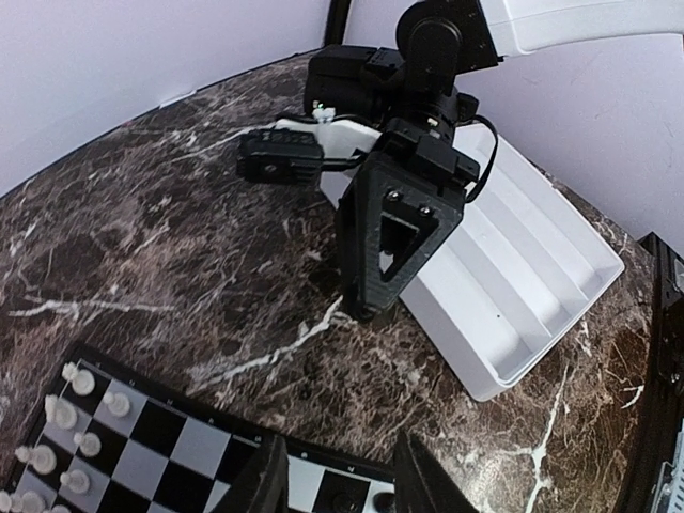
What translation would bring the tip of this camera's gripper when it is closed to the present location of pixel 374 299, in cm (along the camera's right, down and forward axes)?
(2.0, -3.1, 10.3)

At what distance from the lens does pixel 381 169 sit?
0.669 ft

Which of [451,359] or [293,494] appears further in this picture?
[451,359]

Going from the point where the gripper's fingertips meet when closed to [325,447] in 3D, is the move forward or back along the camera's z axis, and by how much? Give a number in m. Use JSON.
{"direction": "forward", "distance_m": 0.128}

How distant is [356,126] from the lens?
22.5 centimetres

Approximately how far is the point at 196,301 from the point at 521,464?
0.979ft

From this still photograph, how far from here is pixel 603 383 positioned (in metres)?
0.291

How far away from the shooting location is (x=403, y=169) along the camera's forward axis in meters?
0.209

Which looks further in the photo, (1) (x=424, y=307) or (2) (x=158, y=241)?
(2) (x=158, y=241)

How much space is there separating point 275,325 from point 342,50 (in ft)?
0.748

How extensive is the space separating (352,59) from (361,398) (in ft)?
0.841

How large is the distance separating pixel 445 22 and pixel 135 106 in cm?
44.0

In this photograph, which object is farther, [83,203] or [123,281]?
[83,203]

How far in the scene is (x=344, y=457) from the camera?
0.711 feet

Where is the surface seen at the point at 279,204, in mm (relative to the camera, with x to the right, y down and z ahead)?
(-54, -53, 364)

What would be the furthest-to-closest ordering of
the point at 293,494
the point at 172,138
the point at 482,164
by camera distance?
the point at 482,164 → the point at 172,138 → the point at 293,494

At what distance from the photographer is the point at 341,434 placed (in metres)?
0.241

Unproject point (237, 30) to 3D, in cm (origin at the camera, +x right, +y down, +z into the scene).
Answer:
(-15.3, -36.5, 49.9)

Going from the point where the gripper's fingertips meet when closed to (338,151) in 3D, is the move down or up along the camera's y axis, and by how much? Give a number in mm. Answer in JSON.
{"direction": "up", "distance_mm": 124}

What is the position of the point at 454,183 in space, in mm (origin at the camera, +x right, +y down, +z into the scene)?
(76, -46, 217)

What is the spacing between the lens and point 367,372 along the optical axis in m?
0.273

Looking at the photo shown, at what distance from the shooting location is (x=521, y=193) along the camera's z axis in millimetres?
442

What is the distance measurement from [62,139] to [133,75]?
0.129m

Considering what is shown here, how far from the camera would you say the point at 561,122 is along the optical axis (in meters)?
0.498

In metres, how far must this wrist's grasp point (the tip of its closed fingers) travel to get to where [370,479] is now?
0.150

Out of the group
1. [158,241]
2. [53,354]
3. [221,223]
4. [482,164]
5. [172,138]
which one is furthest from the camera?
[482,164]

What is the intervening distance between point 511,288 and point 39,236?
0.465m
